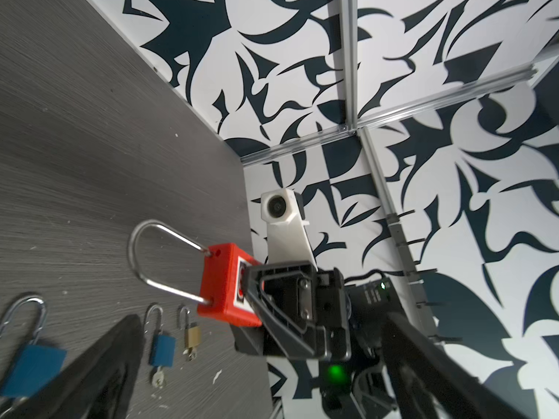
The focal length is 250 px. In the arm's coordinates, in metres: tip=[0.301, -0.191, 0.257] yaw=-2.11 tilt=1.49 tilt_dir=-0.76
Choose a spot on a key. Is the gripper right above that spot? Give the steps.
Key: at (159, 379)
Spot straight below the gripper: left of the picture
Gap right in the picture ≈ 0.240 m
Gap up in the picture ≈ 0.063 m
Picture right, in the arm's axes = (cos(yaw), sin(yaw)) = (cos(-2.11), sin(-2.11)) = (-0.513, -0.858)
Picture up, in the arm's axes = (-sin(yaw), cos(yaw)) = (0.858, -0.513)
Move = gap right × picture right + gap up × picture up = 0.240 × (-0.513, -0.858) + 0.063 × (0.858, -0.513) = (-0.069, -0.238) m
Target = tip + move = (0.301, -0.191) + (-0.069, -0.238) = (0.232, -0.429) m
Length of the move = √((-0.069)² + (-0.238)²) = 0.248 m
Lined up (within 0.02 m)? 0.248 ≥ 0.02, so no
